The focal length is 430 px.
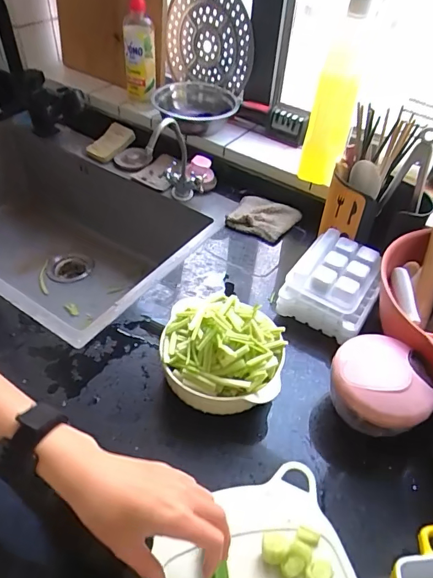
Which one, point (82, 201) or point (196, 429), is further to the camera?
point (82, 201)

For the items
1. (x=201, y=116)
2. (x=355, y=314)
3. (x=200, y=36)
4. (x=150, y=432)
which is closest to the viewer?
(x=150, y=432)

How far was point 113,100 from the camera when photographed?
1061mm

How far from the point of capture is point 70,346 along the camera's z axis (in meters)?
0.626

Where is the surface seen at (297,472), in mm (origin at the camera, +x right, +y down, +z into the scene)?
(96, 217, 508)

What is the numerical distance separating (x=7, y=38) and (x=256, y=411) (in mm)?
979

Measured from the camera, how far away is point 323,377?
612mm

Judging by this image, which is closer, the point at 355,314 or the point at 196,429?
the point at 196,429

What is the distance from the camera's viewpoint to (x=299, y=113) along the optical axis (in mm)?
925

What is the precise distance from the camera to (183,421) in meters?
0.550

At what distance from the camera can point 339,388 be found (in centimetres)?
51.0

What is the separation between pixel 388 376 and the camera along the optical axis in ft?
1.637

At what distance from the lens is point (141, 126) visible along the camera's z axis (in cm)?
101.7

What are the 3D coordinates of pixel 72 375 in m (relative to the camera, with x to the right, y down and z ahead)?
(-0.197, 0.118, 0.591)

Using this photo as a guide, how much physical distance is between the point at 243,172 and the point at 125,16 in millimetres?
449

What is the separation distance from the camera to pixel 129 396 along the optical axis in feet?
1.872

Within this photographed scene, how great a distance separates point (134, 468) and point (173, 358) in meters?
0.179

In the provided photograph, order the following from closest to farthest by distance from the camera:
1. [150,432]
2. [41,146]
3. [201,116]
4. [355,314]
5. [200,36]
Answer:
[150,432], [355,314], [201,116], [200,36], [41,146]

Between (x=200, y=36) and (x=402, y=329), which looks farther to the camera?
(x=200, y=36)

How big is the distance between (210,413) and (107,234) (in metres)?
0.666

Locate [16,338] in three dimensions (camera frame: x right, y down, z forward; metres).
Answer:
(-0.292, 0.073, 0.628)

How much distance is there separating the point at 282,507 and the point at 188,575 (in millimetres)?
124

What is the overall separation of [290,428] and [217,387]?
0.370 feet
